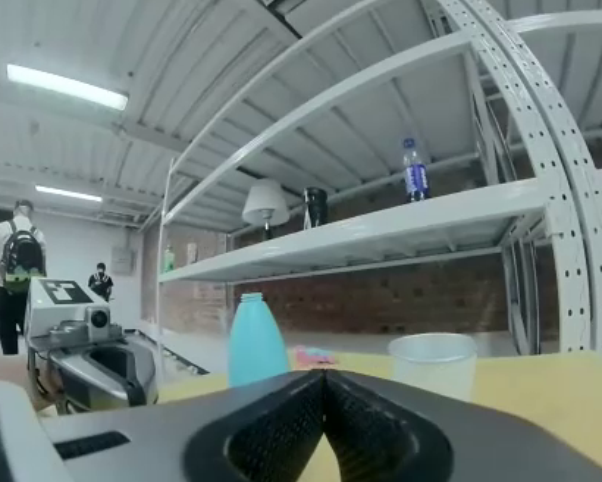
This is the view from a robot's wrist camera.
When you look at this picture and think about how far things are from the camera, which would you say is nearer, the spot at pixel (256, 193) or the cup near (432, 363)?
cup near (432, 363)
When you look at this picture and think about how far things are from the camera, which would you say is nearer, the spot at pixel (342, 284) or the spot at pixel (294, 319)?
spot at pixel (342, 284)
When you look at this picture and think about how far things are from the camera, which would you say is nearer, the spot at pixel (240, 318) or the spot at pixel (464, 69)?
spot at pixel (240, 318)
